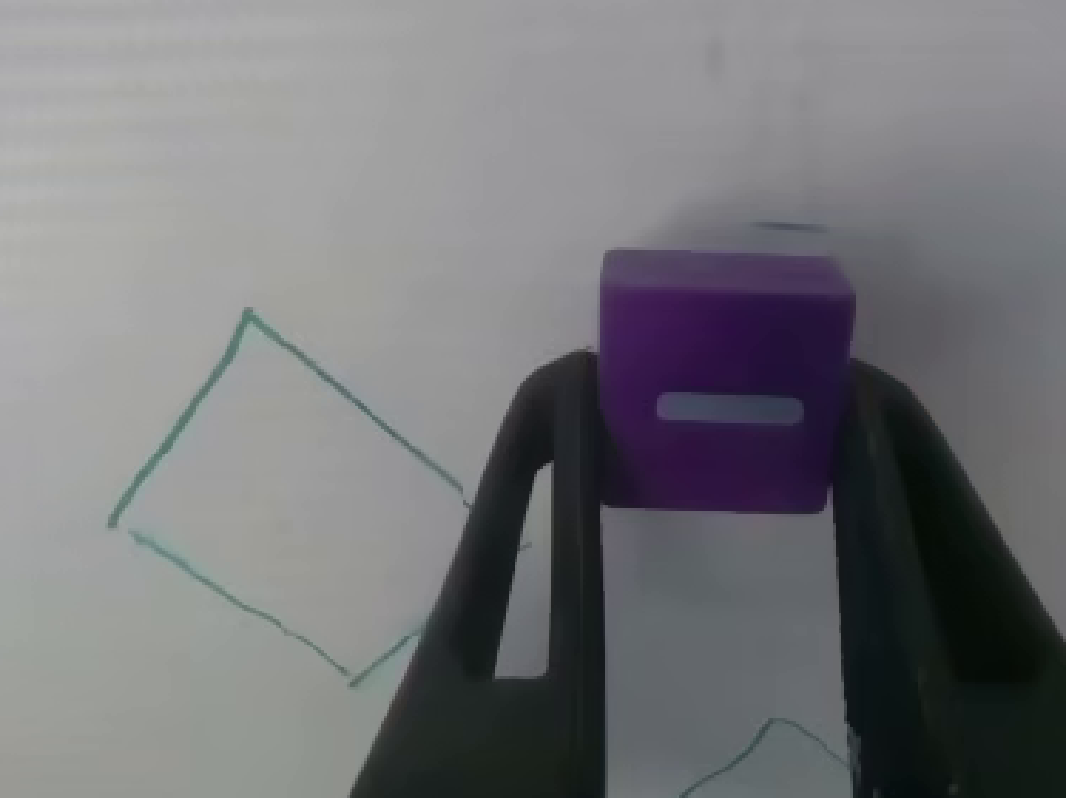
[INFO] breadth of the matte purple cube (meters): 0.03
[INFO] lens-to-matte purple cube distance (meters): 0.11
